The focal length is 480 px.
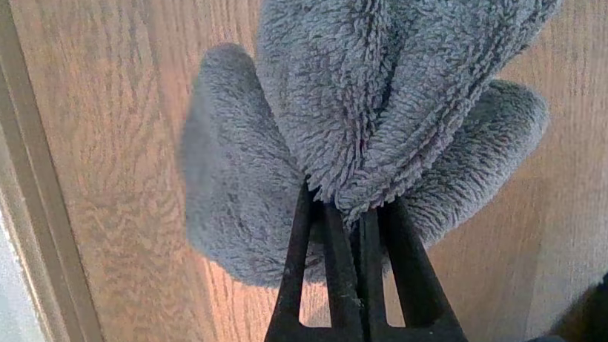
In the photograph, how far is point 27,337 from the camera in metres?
0.45

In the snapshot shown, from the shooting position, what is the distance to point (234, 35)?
0.43 metres

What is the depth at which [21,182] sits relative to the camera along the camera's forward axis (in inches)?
17.09

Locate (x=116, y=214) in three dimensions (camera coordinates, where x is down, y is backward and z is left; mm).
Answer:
(43, -481, 188)

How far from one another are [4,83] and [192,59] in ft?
0.52

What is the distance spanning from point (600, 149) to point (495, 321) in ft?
0.68

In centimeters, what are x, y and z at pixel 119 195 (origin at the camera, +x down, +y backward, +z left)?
(2.5, -47.5, 18.2)

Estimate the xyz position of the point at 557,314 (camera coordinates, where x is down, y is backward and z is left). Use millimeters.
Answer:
(157, -514, -276)

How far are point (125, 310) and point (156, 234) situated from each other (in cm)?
10.3

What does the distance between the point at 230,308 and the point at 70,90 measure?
270mm

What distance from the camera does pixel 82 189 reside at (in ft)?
1.55

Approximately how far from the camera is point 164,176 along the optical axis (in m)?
0.47

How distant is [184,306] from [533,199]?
378 millimetres

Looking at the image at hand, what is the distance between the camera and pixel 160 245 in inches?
19.40

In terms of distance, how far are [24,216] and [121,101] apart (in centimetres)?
13.7

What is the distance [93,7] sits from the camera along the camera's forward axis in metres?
0.42

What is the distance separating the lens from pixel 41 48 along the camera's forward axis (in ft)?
1.41

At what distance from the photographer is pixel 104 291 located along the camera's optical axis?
0.51 m
